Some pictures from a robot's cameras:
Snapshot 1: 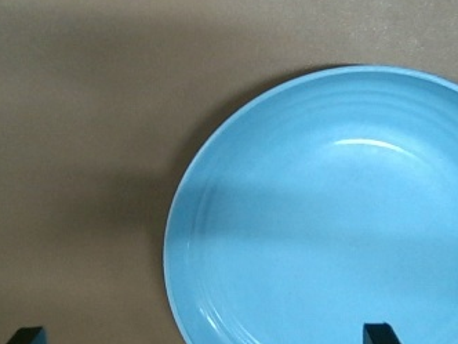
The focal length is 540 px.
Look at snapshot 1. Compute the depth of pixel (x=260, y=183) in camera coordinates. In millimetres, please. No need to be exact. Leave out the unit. 278
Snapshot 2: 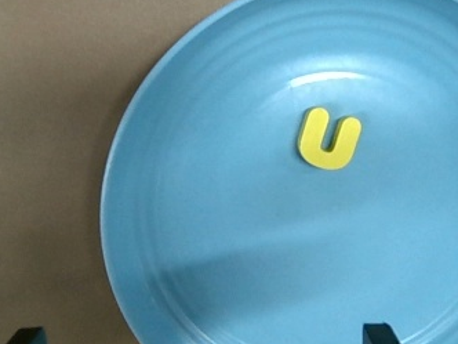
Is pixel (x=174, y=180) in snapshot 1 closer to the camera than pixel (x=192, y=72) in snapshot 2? No
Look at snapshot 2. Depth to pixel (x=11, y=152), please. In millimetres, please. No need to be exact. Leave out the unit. 229
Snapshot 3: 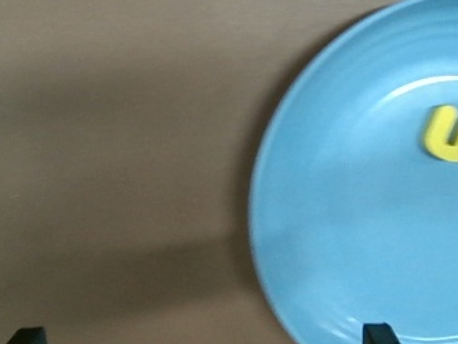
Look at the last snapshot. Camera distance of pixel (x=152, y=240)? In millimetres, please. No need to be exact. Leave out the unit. 266
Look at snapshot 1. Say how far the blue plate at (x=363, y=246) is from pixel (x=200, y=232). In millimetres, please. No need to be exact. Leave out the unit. 87
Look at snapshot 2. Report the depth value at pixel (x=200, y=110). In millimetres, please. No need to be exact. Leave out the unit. 218
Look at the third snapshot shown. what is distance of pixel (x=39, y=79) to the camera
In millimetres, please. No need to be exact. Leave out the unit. 246
